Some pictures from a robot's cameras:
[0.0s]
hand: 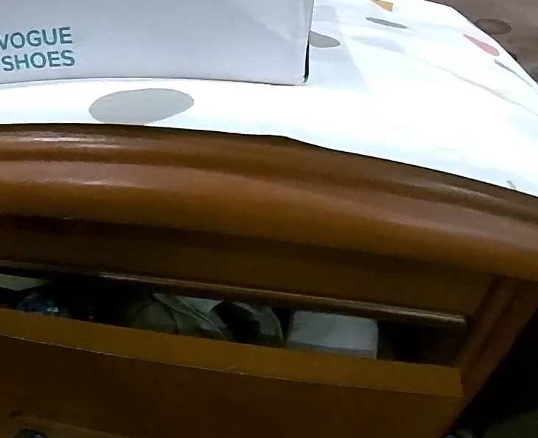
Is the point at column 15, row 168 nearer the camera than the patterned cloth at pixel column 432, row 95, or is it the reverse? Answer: the point at column 15, row 168
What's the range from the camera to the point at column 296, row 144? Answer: 0.116m
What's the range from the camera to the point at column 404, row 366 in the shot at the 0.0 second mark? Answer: 0.176m
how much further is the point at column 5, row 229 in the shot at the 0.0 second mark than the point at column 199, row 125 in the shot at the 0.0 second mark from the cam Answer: 0.053m
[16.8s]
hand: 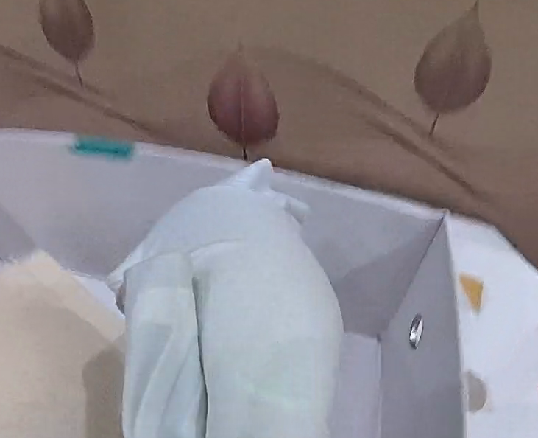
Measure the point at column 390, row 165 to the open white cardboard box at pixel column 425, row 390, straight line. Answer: 0.218m
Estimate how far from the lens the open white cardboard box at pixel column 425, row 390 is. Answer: 0.180m
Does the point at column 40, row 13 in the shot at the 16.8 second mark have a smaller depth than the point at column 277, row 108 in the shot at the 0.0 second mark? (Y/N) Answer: N
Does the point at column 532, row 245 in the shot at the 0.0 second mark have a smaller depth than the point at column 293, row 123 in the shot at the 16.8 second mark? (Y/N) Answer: Y
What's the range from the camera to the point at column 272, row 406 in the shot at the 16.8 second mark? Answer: 0.083m
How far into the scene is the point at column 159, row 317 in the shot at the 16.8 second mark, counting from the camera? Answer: 0.096m
